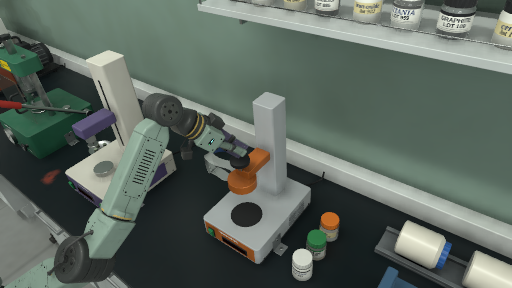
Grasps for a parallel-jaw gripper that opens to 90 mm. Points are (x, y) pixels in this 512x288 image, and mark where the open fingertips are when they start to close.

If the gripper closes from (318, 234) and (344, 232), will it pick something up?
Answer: No

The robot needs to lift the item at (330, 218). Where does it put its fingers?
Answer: [[316, 223], [342, 227]]

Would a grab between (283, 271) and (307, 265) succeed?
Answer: No

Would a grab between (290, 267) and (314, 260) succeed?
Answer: Yes

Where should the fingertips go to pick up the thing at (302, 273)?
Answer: [[288, 263], [316, 265]]

